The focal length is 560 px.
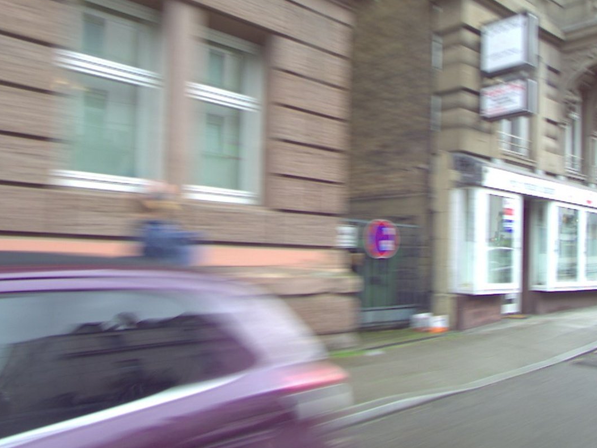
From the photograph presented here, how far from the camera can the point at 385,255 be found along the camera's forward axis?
8936mm

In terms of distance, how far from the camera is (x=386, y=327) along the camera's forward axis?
9.28 metres

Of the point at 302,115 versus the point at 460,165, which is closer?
the point at 302,115

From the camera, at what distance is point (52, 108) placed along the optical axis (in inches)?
193

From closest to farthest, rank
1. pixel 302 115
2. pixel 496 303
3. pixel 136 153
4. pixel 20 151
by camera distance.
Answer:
pixel 20 151, pixel 136 153, pixel 302 115, pixel 496 303

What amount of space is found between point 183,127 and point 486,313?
609 cm

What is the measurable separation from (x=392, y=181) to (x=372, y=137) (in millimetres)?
1000

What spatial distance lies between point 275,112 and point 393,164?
169 inches

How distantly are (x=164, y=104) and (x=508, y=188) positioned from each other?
20.0 ft

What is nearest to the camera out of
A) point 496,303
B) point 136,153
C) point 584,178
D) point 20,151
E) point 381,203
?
point 20,151

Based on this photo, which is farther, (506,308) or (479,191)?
(506,308)

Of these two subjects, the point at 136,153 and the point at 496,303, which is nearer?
the point at 136,153

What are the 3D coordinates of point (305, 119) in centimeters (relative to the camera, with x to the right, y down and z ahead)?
(8, -121, 686)

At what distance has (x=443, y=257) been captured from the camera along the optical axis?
30.5ft

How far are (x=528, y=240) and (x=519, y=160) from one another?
1.50m

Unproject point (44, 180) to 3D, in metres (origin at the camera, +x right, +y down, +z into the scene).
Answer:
(-2.19, -0.36, 4.84)

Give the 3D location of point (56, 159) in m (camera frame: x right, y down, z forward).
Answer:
(-2.30, -0.59, 5.36)

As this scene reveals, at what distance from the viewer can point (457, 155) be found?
9343 mm

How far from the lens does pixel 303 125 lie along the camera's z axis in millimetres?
6798

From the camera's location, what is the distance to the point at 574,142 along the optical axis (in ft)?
42.2

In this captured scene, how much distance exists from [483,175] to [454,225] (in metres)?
0.90

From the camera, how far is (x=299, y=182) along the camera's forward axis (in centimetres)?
677

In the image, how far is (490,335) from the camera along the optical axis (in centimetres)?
854
